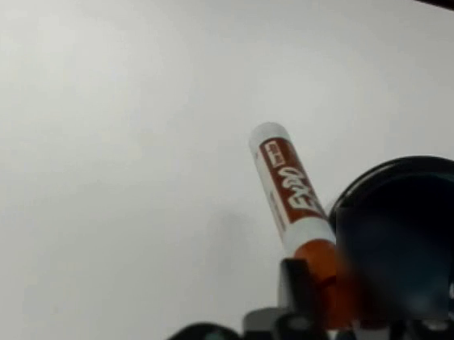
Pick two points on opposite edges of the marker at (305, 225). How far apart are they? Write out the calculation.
Physical size: about 1.7 cm
Edge pixels: (280, 237), (327, 216)
Apparent size = sqrt((327 - 280)^2 + (237 - 216)^2) = 51 px
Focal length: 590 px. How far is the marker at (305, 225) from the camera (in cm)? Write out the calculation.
Depth = focal length * physical size / apparent size = 590 * 1.7 / 51 = 19.7 cm
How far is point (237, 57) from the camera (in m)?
0.39
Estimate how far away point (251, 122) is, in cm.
39.3
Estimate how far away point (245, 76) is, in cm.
39.4
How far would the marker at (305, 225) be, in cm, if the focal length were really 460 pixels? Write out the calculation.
Depth = focal length * physical size / apparent size = 460 * 1.7 / 51 = 15.3 cm
